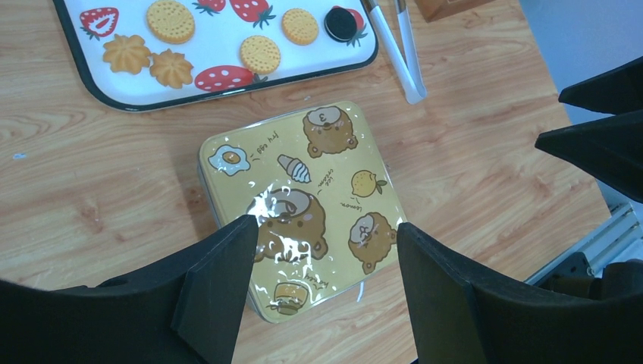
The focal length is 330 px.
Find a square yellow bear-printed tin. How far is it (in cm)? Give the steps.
Location: (293, 170)
Edge pixels: (270, 119), (341, 292)
Apparent size = √((341 − 270)² + (292 − 119)²) = 187 px
Real size ≈ 18.1 cm
Depth = focal length × real size / apparent size = 330 × 18.1 / 187 = 31.9 cm
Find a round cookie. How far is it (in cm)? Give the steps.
Location: (260, 52)
Edge pixels: (240, 54), (280, 54)
Apparent size = 280 − 240 = 40 px
Real size ≈ 4.7 cm
Depth = focal length × real size / apparent size = 330 × 4.7 / 40 = 38.8 cm
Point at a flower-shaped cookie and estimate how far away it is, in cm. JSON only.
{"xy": [128, 53], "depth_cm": 33.6}
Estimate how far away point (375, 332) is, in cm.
38.7
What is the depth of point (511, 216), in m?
0.514
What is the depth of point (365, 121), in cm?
36.5
